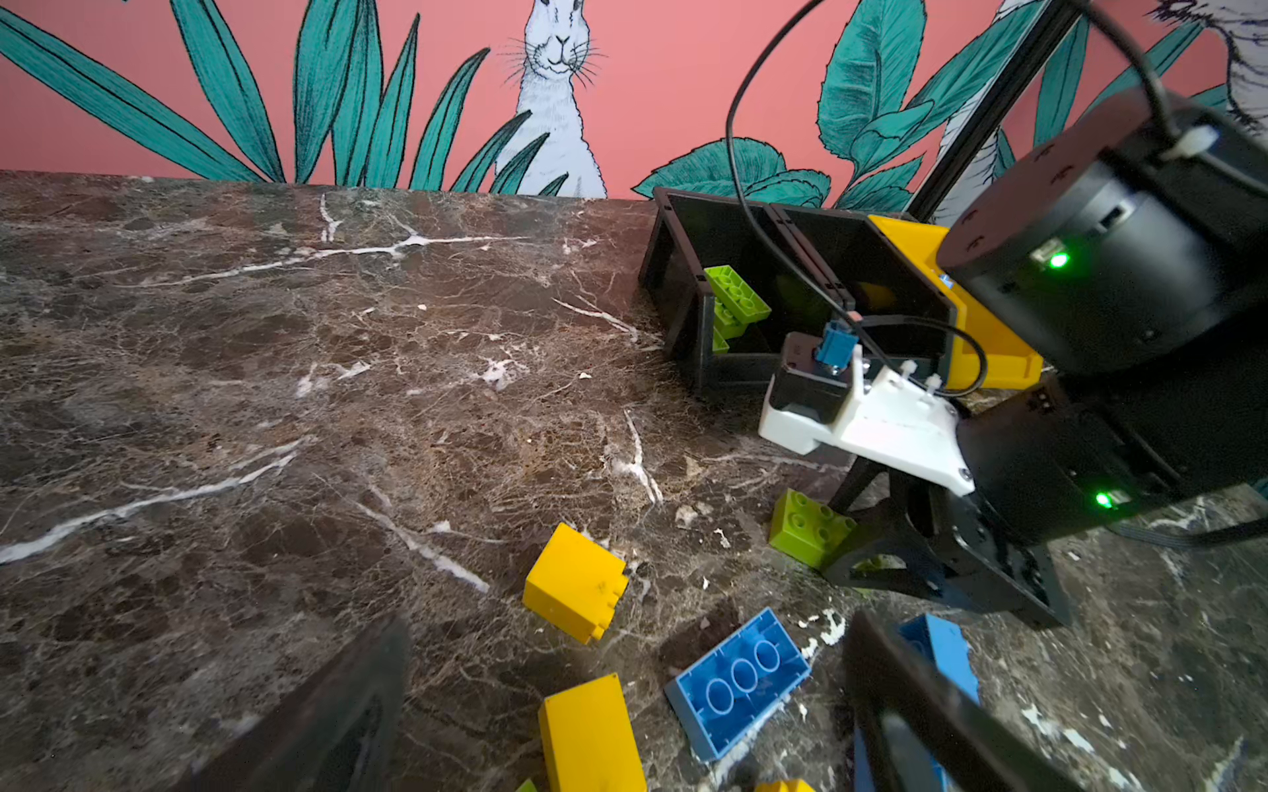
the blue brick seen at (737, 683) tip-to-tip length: 7 cm.
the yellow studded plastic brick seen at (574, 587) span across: 4 cm.
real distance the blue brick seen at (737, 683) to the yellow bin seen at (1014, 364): 41 cm.
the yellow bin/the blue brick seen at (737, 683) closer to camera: The blue brick.
